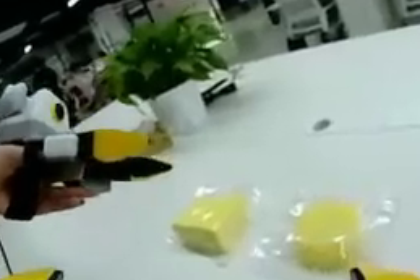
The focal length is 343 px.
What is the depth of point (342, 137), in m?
0.566
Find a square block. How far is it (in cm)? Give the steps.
Pixel: (211, 222)
Opposite edges: (172, 224), (248, 224)
Size in pixels = 248 - 172 = 76 px
Actual size: about 10.8 cm
Depth = focal length * actual size / size in pixels = 343 * 10.8 / 76 = 48.7 cm
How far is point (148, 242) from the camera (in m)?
0.543
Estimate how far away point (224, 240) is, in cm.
43.8
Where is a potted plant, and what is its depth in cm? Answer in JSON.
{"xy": [166, 57], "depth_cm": 88.7}
